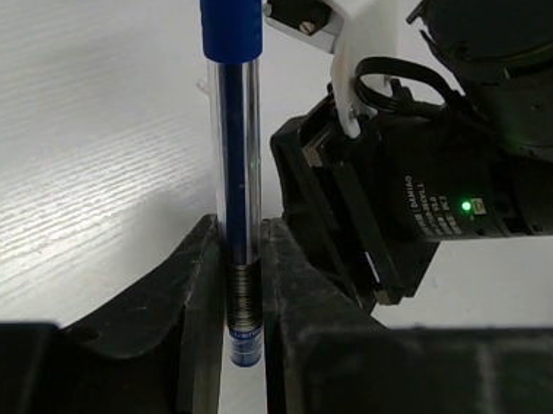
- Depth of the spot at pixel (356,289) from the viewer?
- 10.6 inches.
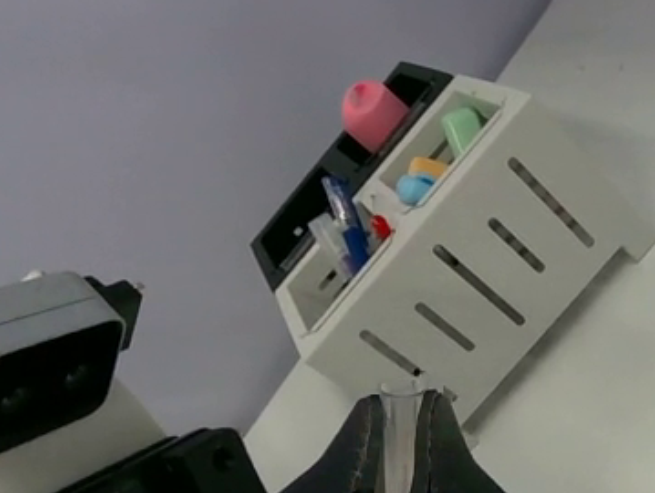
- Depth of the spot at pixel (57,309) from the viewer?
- 8.1 inches.
